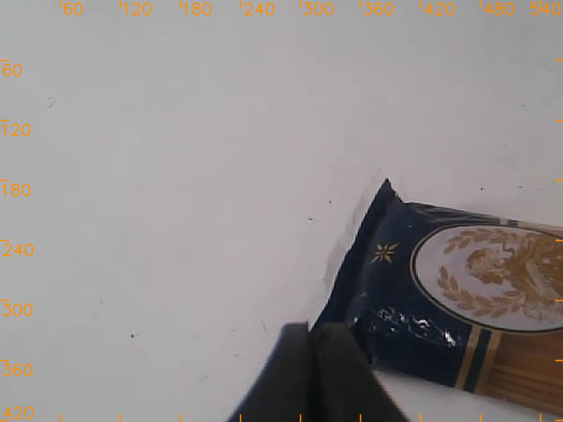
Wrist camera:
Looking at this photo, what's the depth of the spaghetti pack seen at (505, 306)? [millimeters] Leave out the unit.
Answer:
224
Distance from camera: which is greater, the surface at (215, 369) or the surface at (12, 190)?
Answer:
surface at (12, 190)
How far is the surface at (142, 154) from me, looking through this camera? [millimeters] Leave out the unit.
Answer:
398
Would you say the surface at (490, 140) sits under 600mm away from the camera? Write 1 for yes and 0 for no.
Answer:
1
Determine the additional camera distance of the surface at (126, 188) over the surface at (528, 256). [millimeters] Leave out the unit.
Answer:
139
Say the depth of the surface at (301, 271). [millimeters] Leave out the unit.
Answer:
298
